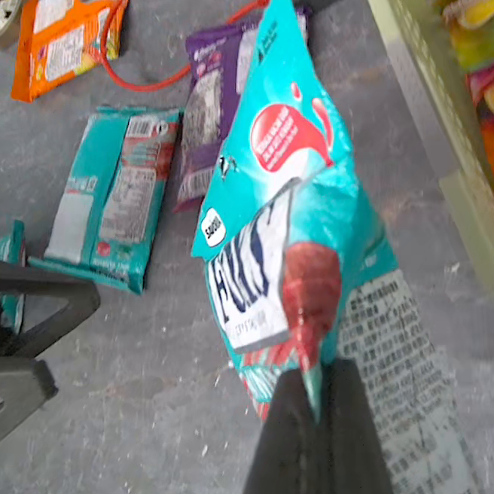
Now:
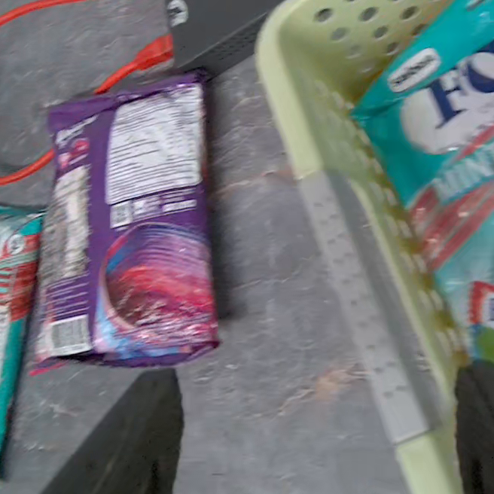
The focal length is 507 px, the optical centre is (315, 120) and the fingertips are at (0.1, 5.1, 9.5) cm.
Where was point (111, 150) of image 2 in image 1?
[240, 58]
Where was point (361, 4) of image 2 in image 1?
out of view
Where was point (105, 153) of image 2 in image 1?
[235, 61]
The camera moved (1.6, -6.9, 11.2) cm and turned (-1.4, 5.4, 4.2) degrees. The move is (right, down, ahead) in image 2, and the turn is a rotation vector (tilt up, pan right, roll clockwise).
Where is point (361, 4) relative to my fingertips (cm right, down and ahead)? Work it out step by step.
In image 1: out of view, so can't triangulate
Depth ≈ 21.0 cm
Right of the camera ≈ 1.9 cm
Down from the camera ≈ -4.5 cm
Offset = (right, down, depth) - fingertips = (1.9, -4.5, 21.0) - (0.1, 5.1, 9.5) = (1.8, -9.6, 11.5) cm
Between the fingers? no
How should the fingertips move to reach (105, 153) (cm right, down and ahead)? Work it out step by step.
In image 1: (235, 61)
Lens distortion: small, but non-square pixels can throw off triangulation
Depth ≈ 30.4 cm
Right of the camera = (x - centre x) * depth / focal length = (105 - 315) * 30.4 / 507 = -12.6 cm
Down from the camera = (y - centre y) * depth / focal length = (153 - 120) * 30.4 / 507 = 2.0 cm
Offset = (right, down, depth) - fingertips = (-12.6, 2.0, 30.4) - (0.1, 5.1, 9.5) = (-12.7, -3.1, 20.9) cm
Between the fingers? no
